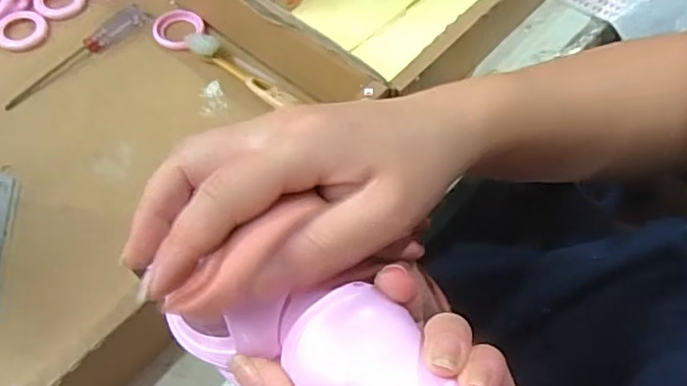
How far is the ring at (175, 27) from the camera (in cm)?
45.1
